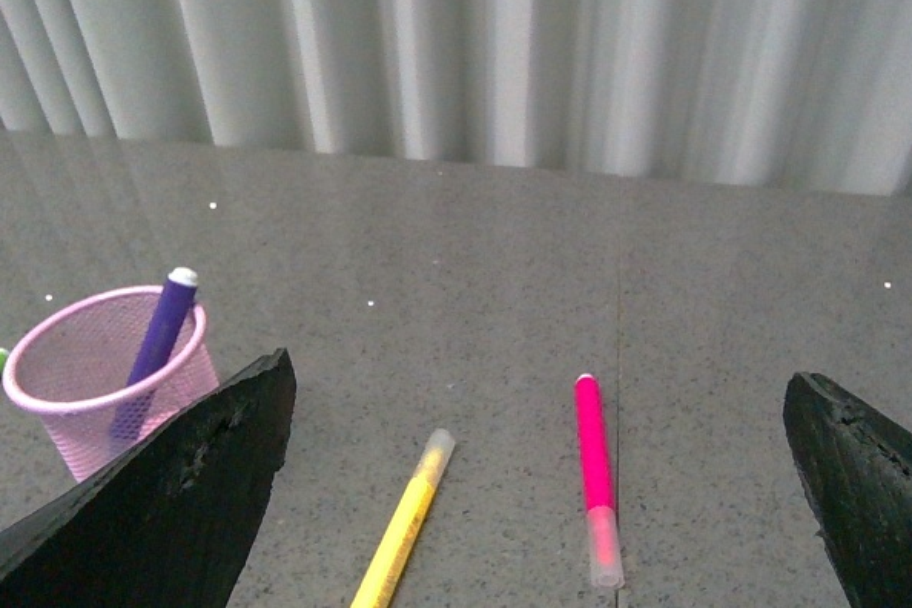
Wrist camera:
Input: what sideways move puts the gripper in line with the pink pen near (599, 496)?
Output: Probably 4.9 centimetres right.
Input: by how far is the yellow marker near (393, 550) above or below the gripper axis in the wrist cam image
Output: Nudge it 20.7 centimetres down.
Input: What's the approach distance from the fingertips to the pink pen near (599, 496)?
Output: The pink pen near (599, 496): 13.9 centimetres.
Input: How much should the hand move up or down, in its own frame, to line up with the pink pen near (599, 496)?
Output: Just 20.9 centimetres down.
Input: In the approach direction, what's the distance between the fingertips and the yellow marker near (393, 550)?
Output: 10.6 centimetres more.
Input: teleop check: sideways distance from claw to the yellow marker near (393, 550)?
Output: Roughly 5.6 centimetres left.
